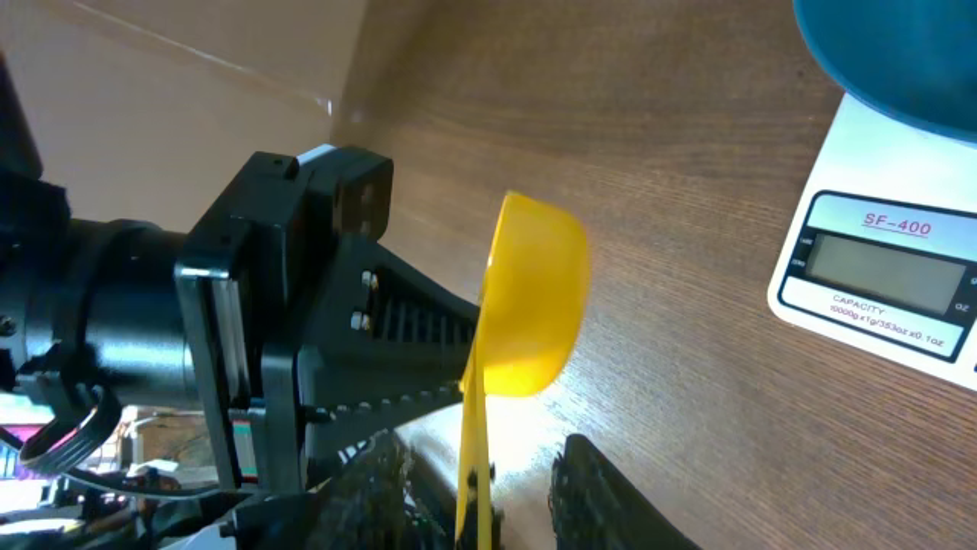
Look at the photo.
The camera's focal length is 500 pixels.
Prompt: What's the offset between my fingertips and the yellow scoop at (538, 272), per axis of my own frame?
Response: right by 1.5 cm, up by 1.4 cm, forward by 5.4 cm

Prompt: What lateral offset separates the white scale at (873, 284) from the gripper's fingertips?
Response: right by 16.6 cm

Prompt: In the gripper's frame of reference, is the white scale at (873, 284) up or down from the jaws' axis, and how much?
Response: down by 2.0 cm

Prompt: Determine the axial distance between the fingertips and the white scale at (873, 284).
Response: 11.8 cm

